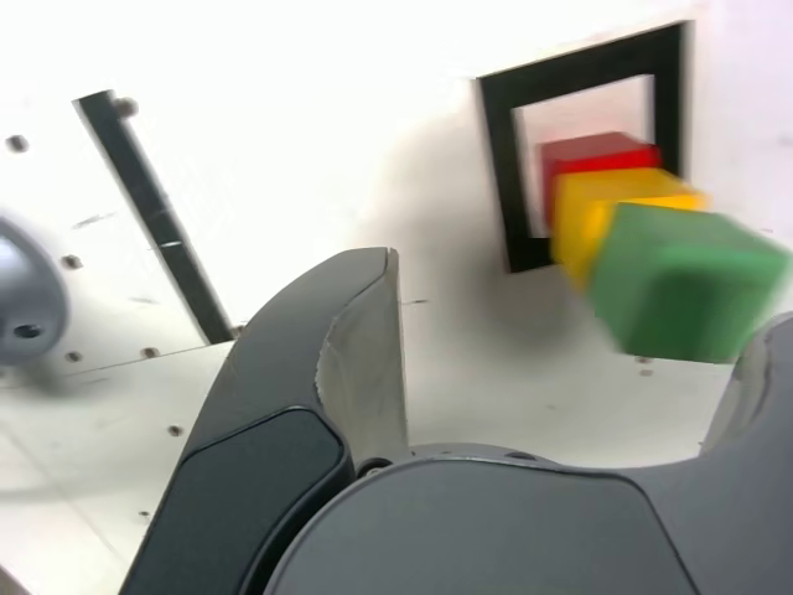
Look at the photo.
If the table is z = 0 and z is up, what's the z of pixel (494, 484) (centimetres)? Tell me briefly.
Pixel (494, 484) is 21.0 cm above the table.
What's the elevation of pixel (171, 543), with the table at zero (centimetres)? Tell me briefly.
Relative to the table, the height of pixel (171, 543) is 21.3 cm.
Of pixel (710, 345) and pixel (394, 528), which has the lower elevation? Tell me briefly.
Of pixel (710, 345) and pixel (394, 528), pixel (710, 345) is lower.
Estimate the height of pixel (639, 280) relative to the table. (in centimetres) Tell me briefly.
Relative to the table, the height of pixel (639, 280) is 12.0 cm.
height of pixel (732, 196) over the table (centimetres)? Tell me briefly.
Measured up from the table, pixel (732, 196) is at 0.0 cm.
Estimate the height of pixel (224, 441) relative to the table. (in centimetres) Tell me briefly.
Relative to the table, the height of pixel (224, 441) is 19.9 cm.
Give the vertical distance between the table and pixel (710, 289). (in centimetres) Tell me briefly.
Relative to the table, the height of pixel (710, 289) is 12.7 cm.
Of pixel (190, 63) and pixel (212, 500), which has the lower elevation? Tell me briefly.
The one that's lower is pixel (190, 63).
